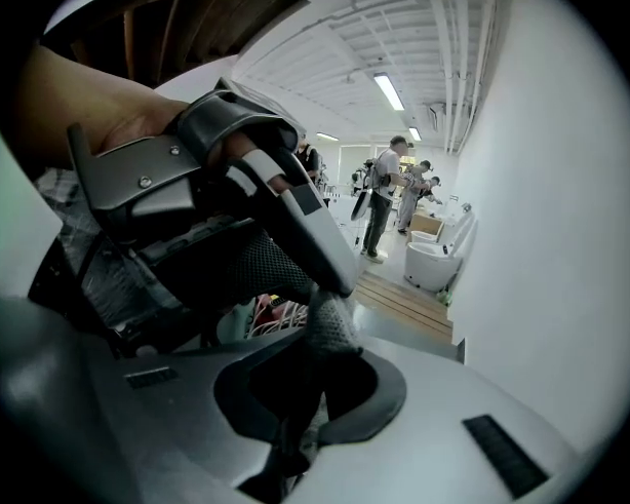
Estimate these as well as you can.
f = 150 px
Could you estimate how far the spot at pixel (460, 249) is from the camera in centimetres? It's roughly 127 cm from the lens.
Order the spot at pixel (319, 108) and the spot at pixel (430, 221) by distance to the camera: which is closest? Going with the spot at pixel (430, 221).
Of the spot at pixel (387, 266) and the spot at pixel (348, 110), which is a longer way from the camera? The spot at pixel (348, 110) is the farther one.
